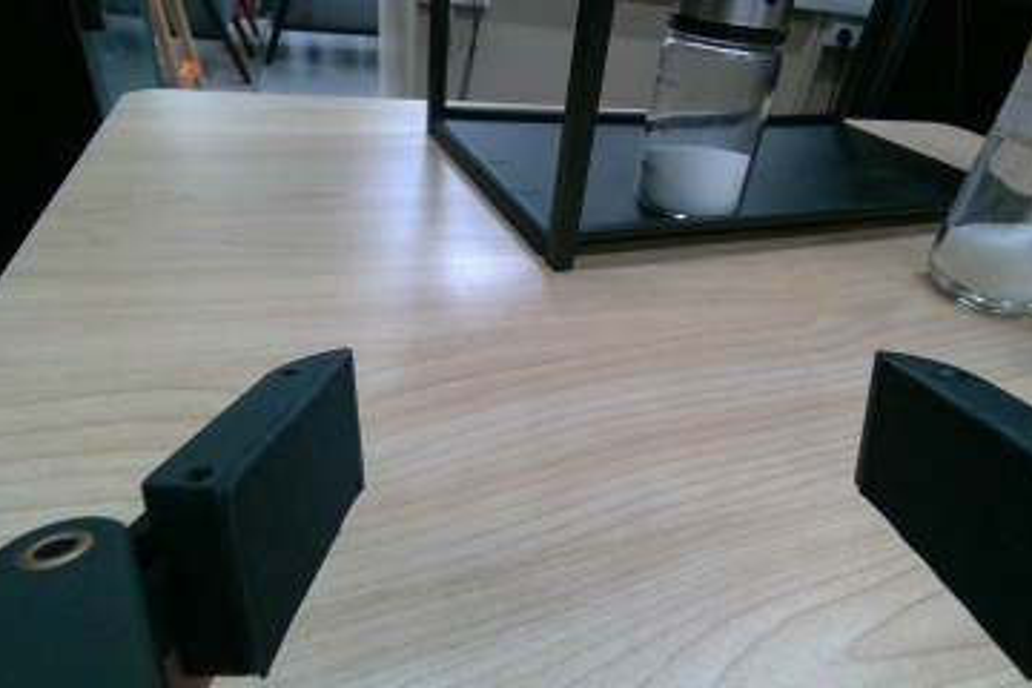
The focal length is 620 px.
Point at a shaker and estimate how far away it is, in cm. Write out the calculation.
Pixel: (720, 55)
Edge pixels: (655, 92), (764, 116)
Apparent span = sqrt((764 - 655)^2 + (116 - 92)^2) = 112 px
True span: about 5.3 cm
Depth = focal length * true span / apparent span = 620 * 5.3 / 112 = 29.3 cm
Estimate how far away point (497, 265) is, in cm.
27.8
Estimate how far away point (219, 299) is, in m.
0.23
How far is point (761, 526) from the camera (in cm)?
17.3
